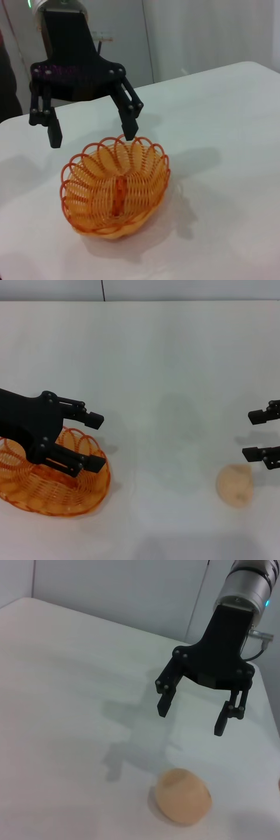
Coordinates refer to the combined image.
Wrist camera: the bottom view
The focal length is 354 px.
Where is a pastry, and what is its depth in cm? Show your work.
Pixel: (183, 796)
Edges: (159, 778), (204, 815)
Size in the image = √((204 - 159)² + (815 - 778)²) = 58 px
Real size ≈ 6.3 cm
Distance = focal length × real size / size in the image = 354 × 6.3 / 58 = 38.5 cm
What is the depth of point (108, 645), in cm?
73.4
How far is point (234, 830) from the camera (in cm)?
40.8
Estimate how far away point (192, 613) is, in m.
0.855
